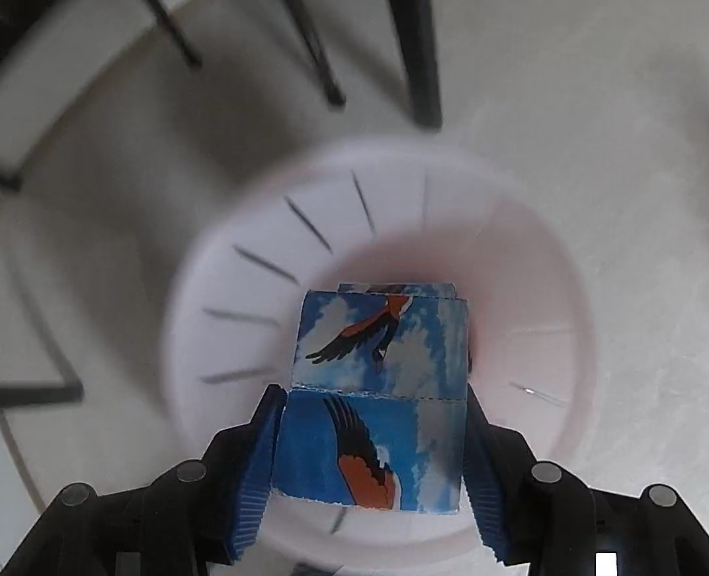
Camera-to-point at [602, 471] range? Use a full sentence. The distance from the camera to the point at [602, 471] is 41 centimetres.
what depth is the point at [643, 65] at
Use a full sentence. The point at [643, 65] has a depth from the camera of 44 centimetres.
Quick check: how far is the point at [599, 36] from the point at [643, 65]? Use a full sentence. Measured point to point, the point at [599, 36] and the point at [643, 65] are 8 centimetres apart.
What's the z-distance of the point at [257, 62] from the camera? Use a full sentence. Seen from the camera, the point at [257, 62] lies at a depth of 54 centimetres.
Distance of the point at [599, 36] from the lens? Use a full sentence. The distance between the lens and the point at [599, 36] is 45 centimetres.
